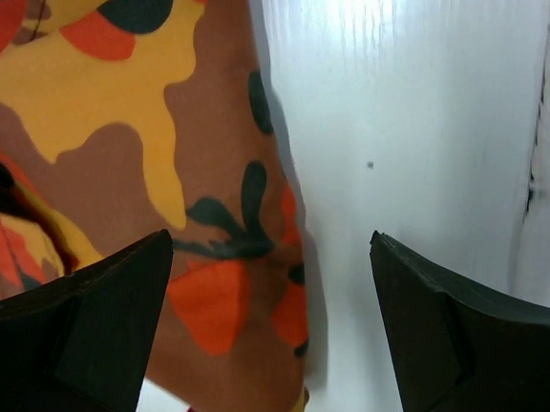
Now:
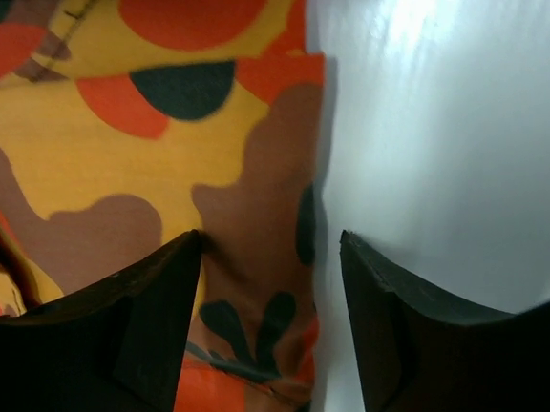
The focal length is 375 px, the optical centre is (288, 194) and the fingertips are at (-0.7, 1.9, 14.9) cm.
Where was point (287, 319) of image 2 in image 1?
[262, 185]
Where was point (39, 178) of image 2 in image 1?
[44, 127]
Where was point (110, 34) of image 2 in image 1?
out of view
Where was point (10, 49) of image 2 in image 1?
[4, 24]
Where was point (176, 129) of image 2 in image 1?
[141, 42]
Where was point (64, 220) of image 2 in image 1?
[67, 160]
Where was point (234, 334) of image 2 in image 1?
[222, 217]
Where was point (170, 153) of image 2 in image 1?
[140, 65]
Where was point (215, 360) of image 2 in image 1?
[216, 250]
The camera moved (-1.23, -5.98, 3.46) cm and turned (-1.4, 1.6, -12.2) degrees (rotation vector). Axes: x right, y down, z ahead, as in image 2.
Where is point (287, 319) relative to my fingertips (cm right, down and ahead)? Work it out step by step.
Match in image 1: (262, 185)
Lens distortion: small
Without the rotation = (262, 185) rotated by (1.4, -1.6, 12.2) degrees = (255, 169)
Parallax in y = 169 - 319 = -150 px
Pixels from centre = 169 - 194 = -25 px
Depth = (focal length × move down - pixels from centre × move ahead) / parallax = (375 × (-5.98) - (-25) × 3.46) / (-150) = (-2242.5 - (-86.5)) / (-150) = -2156 / (-150) = 14.4 cm
Right of the camera = (x - centre x) × depth / focal length = (287 - 288) × 14.4 / 375 = 0.0 cm
Down from the camera = (y - centre y) × depth / focal length = (319 - 194) × 14.4 / 375 = 4.8 cm
From the fingertips = (right, down, depth) - fingertips = (0.0, 4.8, 14.4) - (-0.7, 1.9, 14.9) = (0.7, 2.9, -0.5) cm
Between the fingers? maybe
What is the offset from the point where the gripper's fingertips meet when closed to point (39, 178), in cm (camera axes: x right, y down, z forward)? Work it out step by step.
Match in image 1: (44, 127)
Lens distortion: small
Without the rotation = (44, 127) rotated by (1.4, -1.6, 12.2) degrees = (49, 64)
Parallax in y = 64 - 178 = -114 px
Pixels from centre = 64 - 194 = -130 px
Depth = (focal length × move down - pixels from centre × move ahead) / parallax = (375 × (-5.98) - (-130) × 3.46) / (-114) = (-2242.5 - (-449.8)) / (-114) = -1792.7 / (-114) = 15.7 cm
Right of the camera = (x - centre x) × depth / focal length = (39 - 288) × 15.7 / 375 = -10.4 cm
Down from the camera = (y - centre y) × depth / focal length = (178 - 194) × 15.7 / 375 = -0.7 cm
From the fingertips = (right, down, depth) - fingertips = (-10.4, -0.7, 15.7) - (-0.7, 1.9, 14.9) = (-9.7, -2.6, 0.8) cm
Between the fingers? no
